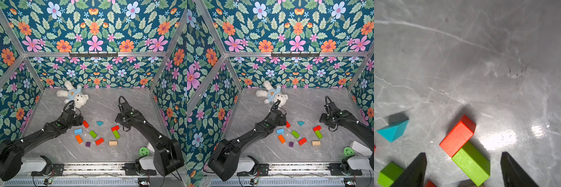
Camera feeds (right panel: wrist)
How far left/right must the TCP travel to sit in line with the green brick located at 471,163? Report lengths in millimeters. right by 20 mm
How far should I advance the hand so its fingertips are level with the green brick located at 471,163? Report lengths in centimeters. roughly 5.4 cm
